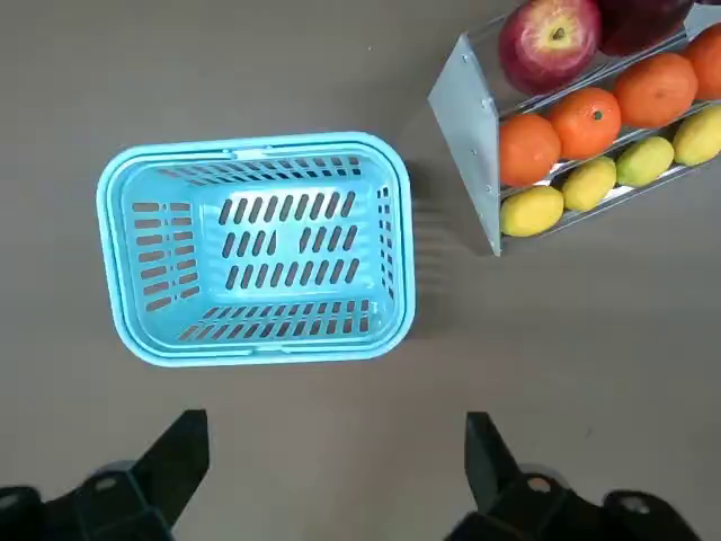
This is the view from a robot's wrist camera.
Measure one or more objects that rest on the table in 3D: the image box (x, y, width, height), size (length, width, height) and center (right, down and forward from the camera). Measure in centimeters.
1. blue plastic basket: [97, 133, 318, 234], [31.7, 22.8, 18.0], [-10.6, -2.9, 53.7] cm

